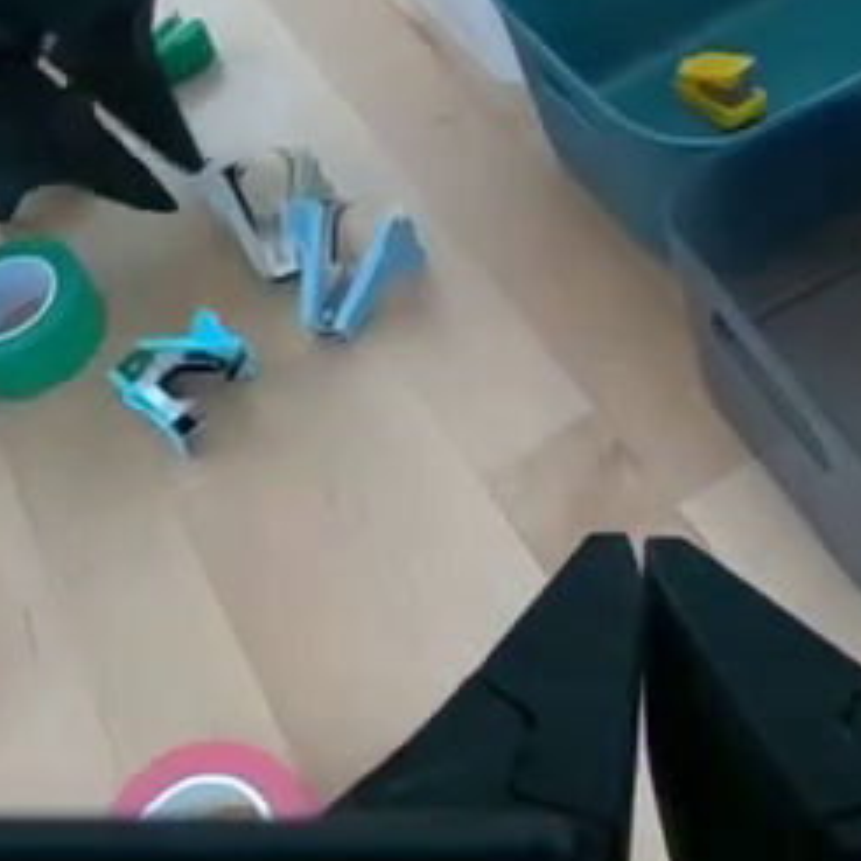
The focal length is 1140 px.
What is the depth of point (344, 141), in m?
0.496
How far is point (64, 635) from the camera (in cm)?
37.3
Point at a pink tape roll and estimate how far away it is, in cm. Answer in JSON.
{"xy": [211, 782], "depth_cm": 31.5}
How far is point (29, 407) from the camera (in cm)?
43.2
